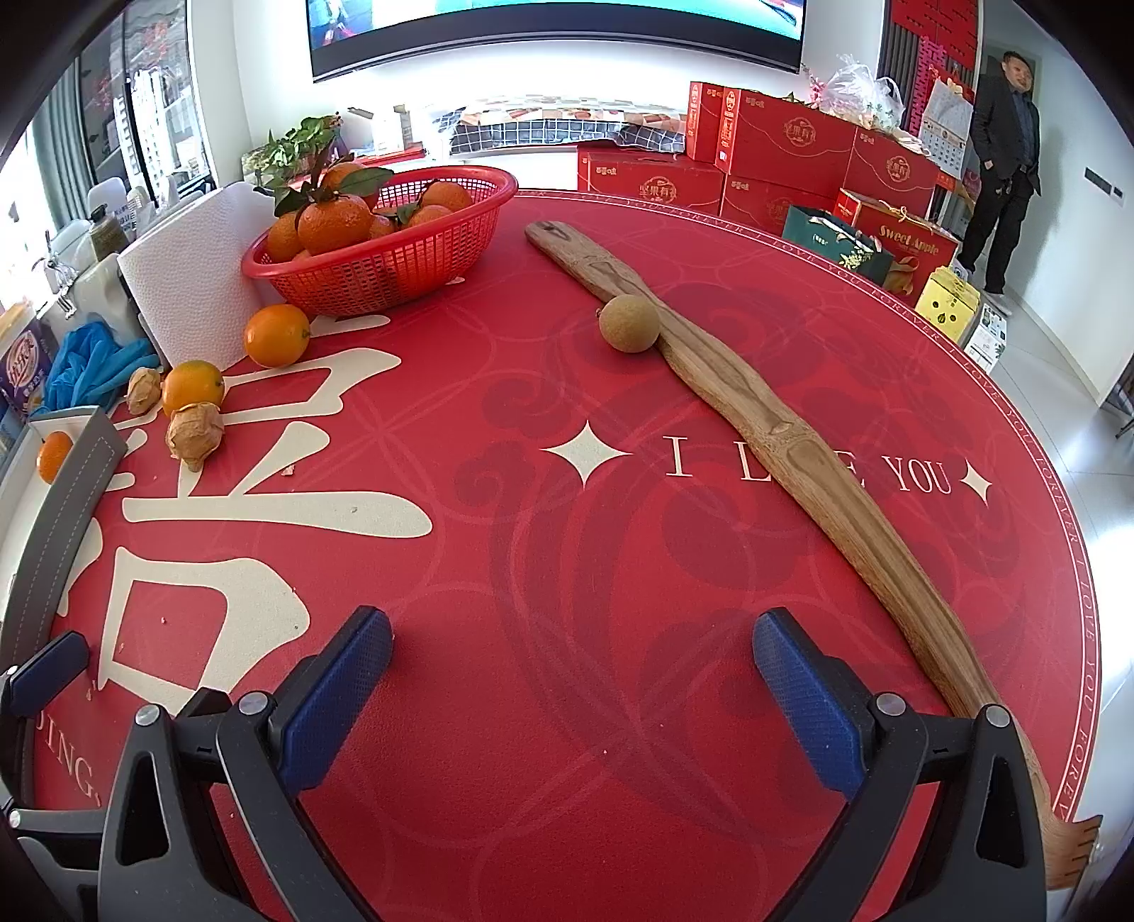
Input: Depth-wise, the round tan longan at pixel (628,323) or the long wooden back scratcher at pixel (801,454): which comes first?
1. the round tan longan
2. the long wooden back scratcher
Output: 2
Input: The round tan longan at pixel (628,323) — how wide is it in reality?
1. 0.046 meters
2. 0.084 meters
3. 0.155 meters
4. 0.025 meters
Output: 4
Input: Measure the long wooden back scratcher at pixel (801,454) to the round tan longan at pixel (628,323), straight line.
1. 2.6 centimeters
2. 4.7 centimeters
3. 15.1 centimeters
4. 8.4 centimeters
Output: 4
